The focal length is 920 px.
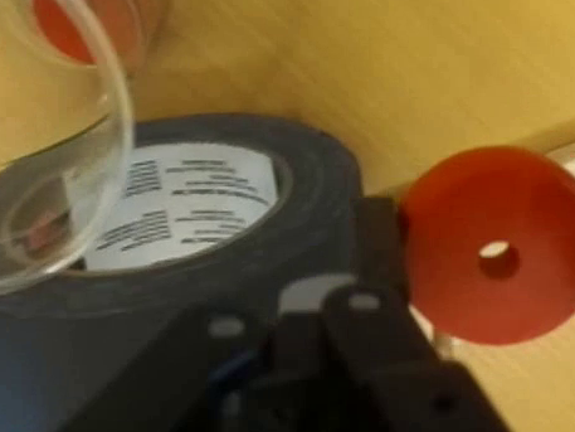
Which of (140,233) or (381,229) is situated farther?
(140,233)

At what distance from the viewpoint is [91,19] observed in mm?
213

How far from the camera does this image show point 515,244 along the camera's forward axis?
16.1 centimetres

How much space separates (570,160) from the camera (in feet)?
0.96

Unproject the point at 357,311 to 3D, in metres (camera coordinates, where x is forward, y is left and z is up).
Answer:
(0.125, -0.010, -0.013)

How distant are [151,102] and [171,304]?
0.12 meters

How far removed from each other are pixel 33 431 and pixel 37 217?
6.0cm

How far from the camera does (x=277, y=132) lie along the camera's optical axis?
290 millimetres

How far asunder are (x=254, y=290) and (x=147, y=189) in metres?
0.10

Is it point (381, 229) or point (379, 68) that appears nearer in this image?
point (381, 229)

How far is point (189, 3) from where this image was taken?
0.30 metres

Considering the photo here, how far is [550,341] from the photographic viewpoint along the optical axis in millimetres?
340

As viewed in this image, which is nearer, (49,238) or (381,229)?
(381,229)

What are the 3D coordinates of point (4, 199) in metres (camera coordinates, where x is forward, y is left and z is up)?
(0.276, 0.083, 0.005)

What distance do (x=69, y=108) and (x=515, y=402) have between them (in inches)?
7.79

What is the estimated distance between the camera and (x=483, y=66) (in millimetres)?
292

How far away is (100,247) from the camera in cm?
30.5
